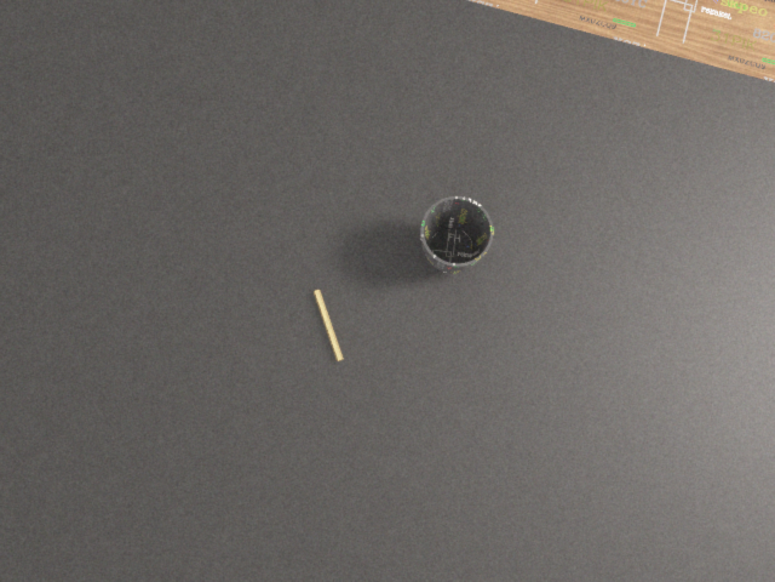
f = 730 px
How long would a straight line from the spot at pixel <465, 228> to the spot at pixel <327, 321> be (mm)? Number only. 161
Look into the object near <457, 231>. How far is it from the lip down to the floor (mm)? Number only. 67
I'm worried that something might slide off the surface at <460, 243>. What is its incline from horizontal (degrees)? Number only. 0
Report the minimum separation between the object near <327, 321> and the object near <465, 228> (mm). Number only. 108
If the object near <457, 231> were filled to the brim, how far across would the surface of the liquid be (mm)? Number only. 59
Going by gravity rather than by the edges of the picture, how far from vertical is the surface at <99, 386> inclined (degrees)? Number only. 90
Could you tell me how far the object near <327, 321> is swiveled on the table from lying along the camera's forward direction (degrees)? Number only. 19
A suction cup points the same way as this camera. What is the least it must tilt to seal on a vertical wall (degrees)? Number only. 79
